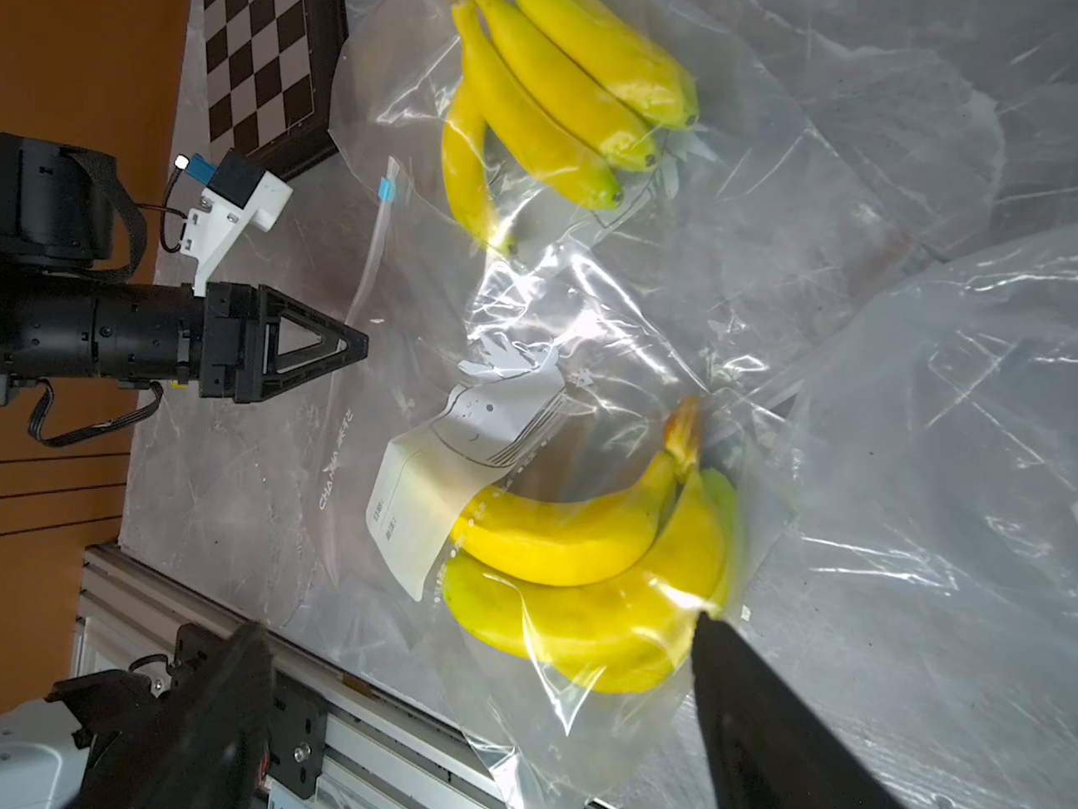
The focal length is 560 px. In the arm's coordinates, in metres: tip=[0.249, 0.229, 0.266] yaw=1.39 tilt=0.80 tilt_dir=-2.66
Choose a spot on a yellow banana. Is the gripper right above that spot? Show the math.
Yellow banana: pixel (553, 156)
Going straight down, the gripper lands at: (731, 496)
Offset right in the image ≈ -0.091 m
Offset up in the image ≈ 0.191 m
Image right, in the arm's axes = (cos(yaw), sin(yaw)) = (cos(1.39), sin(1.39)) = (0.180, 0.984)
Image up, in the arm's axes = (-sin(yaw), cos(yaw)) = (-0.984, 0.180)
Move = offset right × image right + offset up × image up = -0.091 × (0.180, 0.984) + 0.191 × (-0.984, 0.180) = (-0.204, -0.055) m
Goal = tip + move = (0.249, 0.229) + (-0.204, -0.055) = (0.045, 0.174) m
Distance to move = √((-0.204)² + (-0.055)²) = 0.211 m
Lined up (within 0.02 m)? 0.211 ≥ 0.02, so no
